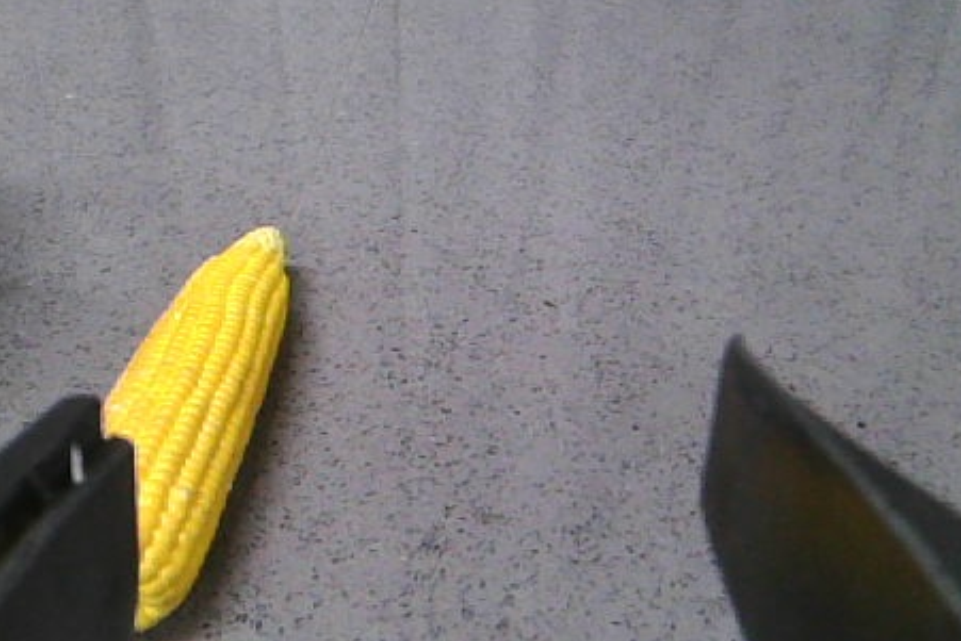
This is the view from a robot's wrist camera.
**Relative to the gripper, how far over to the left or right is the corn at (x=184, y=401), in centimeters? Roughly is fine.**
7 cm to the left

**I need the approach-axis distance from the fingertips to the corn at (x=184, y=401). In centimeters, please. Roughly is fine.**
20 cm

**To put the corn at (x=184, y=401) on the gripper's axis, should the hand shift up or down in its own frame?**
down

